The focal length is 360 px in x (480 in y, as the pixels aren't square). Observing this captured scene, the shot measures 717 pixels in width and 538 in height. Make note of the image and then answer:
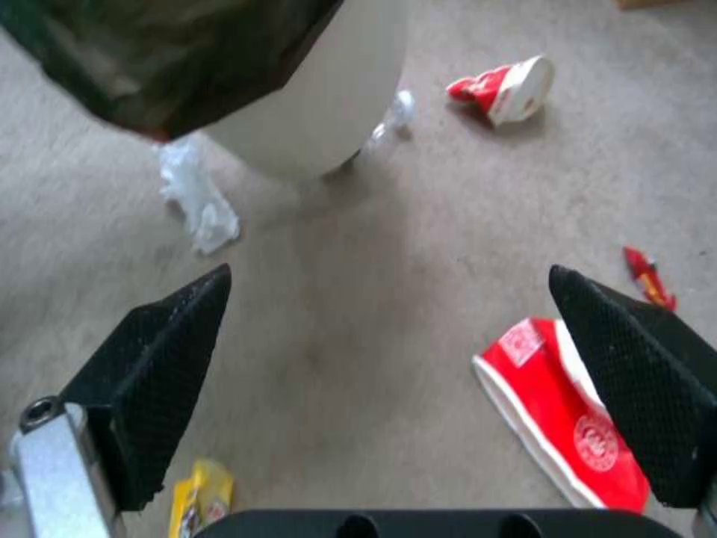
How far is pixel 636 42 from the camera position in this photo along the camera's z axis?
71.3 centimetres

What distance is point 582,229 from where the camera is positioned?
0.461m

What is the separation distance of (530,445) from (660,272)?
0.903 ft

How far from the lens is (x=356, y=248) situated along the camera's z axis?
0.406 meters

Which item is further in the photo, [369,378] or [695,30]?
[695,30]

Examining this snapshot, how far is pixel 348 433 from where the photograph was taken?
32.2 cm

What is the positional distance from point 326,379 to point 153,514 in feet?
0.528

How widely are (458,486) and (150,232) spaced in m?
0.360

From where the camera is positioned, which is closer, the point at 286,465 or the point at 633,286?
the point at 286,465

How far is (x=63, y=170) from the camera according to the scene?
409 millimetres

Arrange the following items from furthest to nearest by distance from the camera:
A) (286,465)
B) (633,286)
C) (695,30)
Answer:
1. (695,30)
2. (633,286)
3. (286,465)

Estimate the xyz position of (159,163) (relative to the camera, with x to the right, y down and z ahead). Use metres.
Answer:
(-0.237, -0.095, 0.431)

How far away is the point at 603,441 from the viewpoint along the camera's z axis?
1.073ft

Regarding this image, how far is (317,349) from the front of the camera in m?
0.356

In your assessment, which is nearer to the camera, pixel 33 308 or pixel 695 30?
pixel 33 308

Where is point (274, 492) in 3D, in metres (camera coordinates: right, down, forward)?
(-0.070, 0.139, 0.301)

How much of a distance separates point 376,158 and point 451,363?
222 millimetres

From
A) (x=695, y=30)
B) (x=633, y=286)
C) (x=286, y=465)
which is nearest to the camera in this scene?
(x=286, y=465)

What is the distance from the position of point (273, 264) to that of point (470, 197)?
0.251m

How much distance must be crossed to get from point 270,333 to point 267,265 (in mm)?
59

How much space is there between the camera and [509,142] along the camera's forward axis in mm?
519

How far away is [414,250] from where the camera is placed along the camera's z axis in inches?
16.20

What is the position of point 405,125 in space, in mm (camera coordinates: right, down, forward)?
(65, -150, 506)
